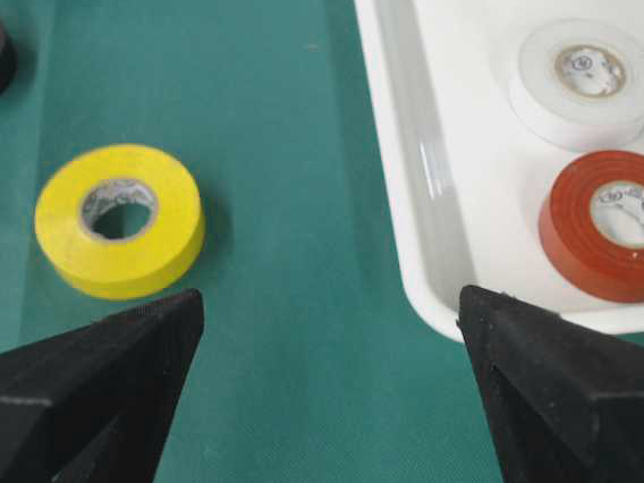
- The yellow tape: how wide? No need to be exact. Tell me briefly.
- A gripper closing on the yellow tape needs an opening of about 7 cm.
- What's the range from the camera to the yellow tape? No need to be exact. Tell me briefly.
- Seen from the camera, the yellow tape lies at a depth of 32 cm.
